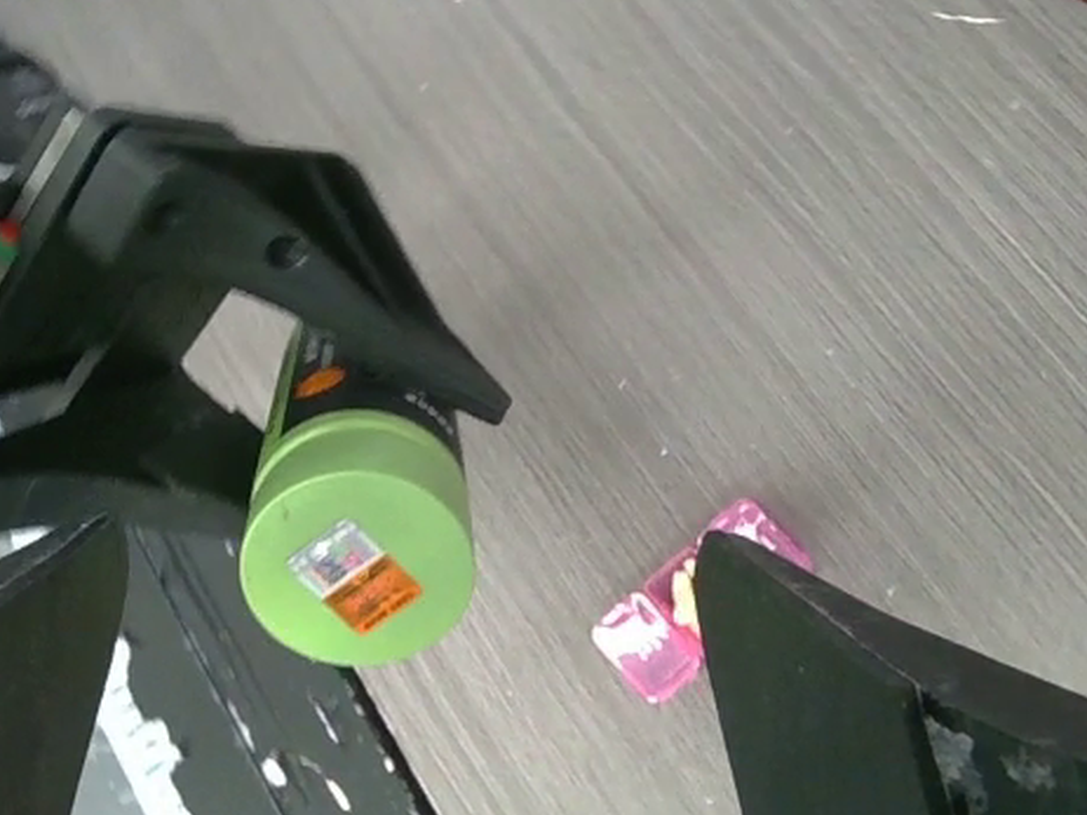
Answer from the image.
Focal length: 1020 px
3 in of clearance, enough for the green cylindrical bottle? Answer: yes
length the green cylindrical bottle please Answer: roughly 2.6 in
